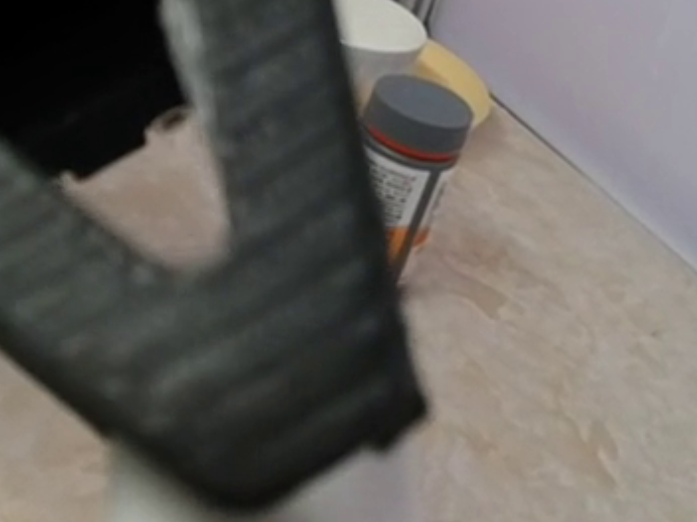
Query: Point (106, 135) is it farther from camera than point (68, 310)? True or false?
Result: True
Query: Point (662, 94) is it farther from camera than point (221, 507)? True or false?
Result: True
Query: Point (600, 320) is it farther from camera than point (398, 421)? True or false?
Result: True
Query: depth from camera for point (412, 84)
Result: 49.9 centimetres
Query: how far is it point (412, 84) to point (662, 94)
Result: 30.4 centimetres
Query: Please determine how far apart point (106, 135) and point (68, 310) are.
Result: 7.4 centimetres
